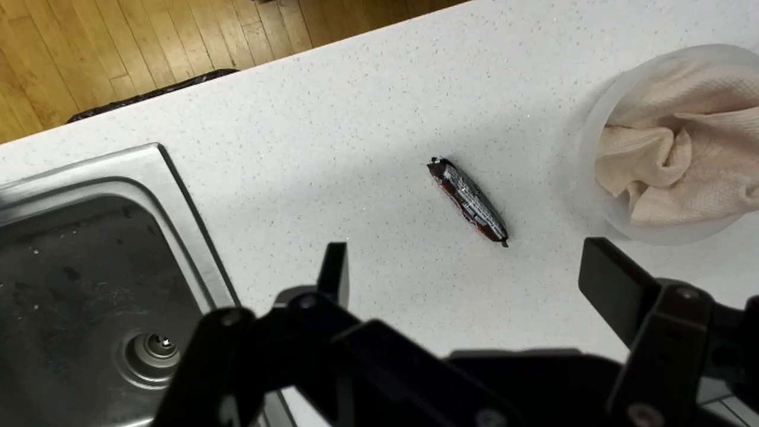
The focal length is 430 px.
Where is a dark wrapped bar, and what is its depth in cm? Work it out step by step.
Location: (468, 201)
Endpoints: (435, 157), (506, 246)
Span in pixels = √((506 − 435)² + (246 − 157)²) = 114 px
True span ≈ 13.5 cm
Depth = focal length × true span / span in pixels = 430 × 13.5 / 114 = 50.9 cm
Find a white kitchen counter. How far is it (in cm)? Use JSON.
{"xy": [332, 190], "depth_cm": 49.9}
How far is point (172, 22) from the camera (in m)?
1.342
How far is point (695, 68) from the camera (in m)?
0.444
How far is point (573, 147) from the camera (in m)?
0.503
